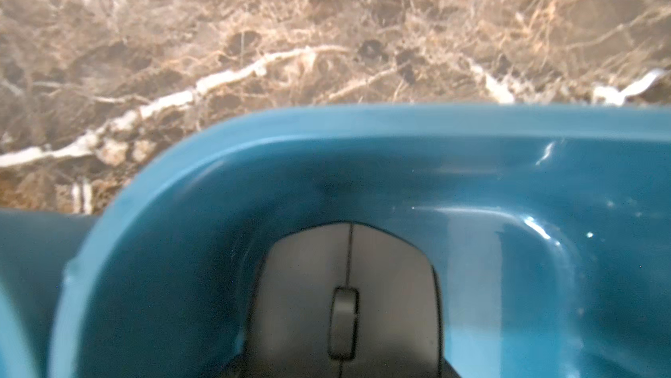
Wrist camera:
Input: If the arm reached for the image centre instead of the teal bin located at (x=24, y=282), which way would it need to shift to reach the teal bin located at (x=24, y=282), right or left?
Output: left
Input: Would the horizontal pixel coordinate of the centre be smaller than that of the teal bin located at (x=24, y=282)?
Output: no
